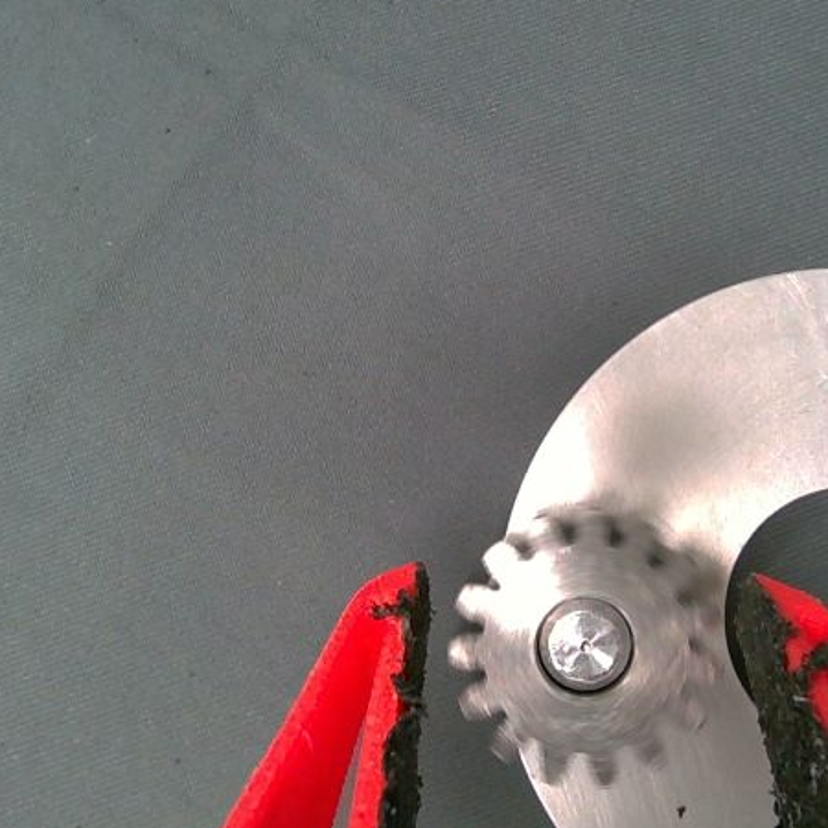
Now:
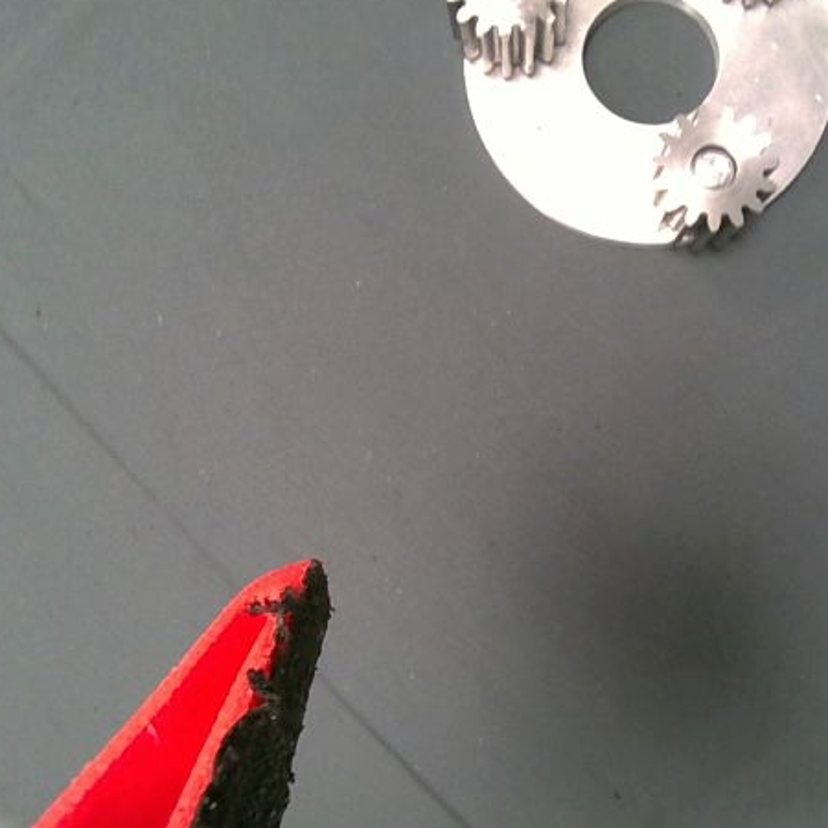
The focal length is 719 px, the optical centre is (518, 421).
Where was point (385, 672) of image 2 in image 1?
out of view
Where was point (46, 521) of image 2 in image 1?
out of view
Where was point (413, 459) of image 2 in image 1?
out of view
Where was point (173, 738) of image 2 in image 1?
on the gripper
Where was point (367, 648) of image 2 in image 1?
out of view
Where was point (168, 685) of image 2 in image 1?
on the gripper
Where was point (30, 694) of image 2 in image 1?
out of view
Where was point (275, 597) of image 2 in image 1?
on the gripper
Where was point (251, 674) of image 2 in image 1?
on the gripper
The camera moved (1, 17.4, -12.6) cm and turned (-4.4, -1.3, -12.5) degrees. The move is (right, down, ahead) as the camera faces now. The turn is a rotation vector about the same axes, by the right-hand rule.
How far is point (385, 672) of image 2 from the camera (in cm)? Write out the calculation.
Match in image 1: out of view, so can't triangulate
Estimated depth ≈ 26.4 cm
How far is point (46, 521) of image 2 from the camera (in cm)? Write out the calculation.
Match in image 1: out of view, so can't triangulate
Estimated depth ≈ 26.8 cm
